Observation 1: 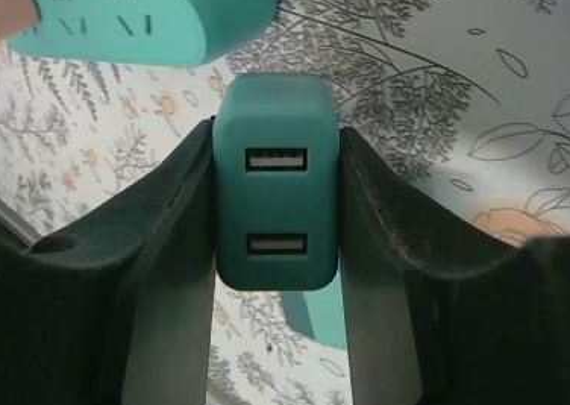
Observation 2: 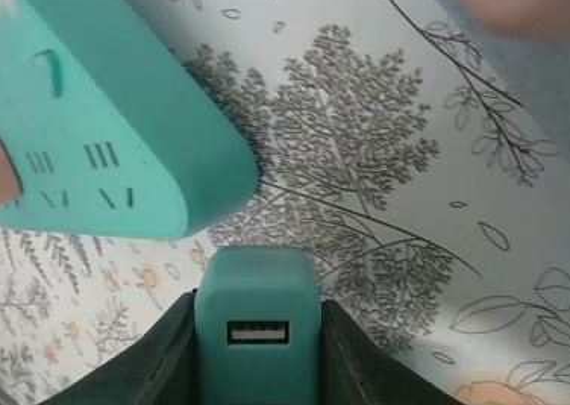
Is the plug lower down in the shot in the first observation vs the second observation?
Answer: no
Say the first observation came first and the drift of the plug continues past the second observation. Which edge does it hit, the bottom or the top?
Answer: the bottom
